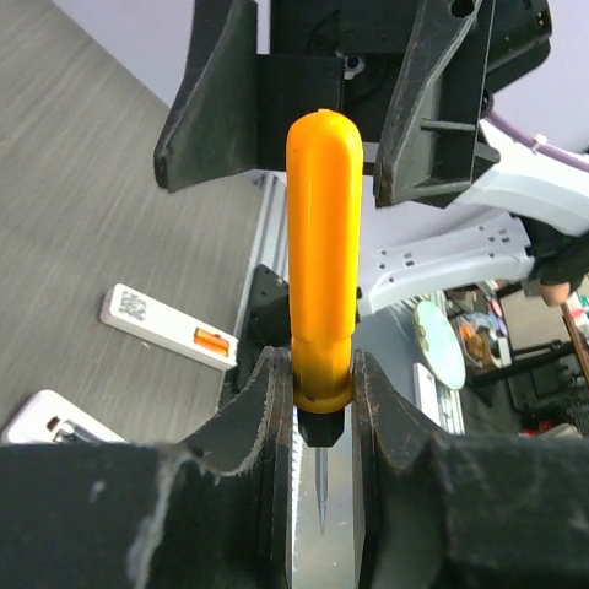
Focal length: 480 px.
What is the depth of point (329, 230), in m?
0.103
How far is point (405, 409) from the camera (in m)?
0.093
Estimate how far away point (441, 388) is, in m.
0.936
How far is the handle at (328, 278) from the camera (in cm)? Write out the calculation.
True size ~ 1.6 cm
Edge pixels: (288, 278), (357, 278)
Apparent size = 357 - 288 = 69 px
Distance = focal length * true size / apparent size = 480 * 1.6 / 69 = 11.1 cm
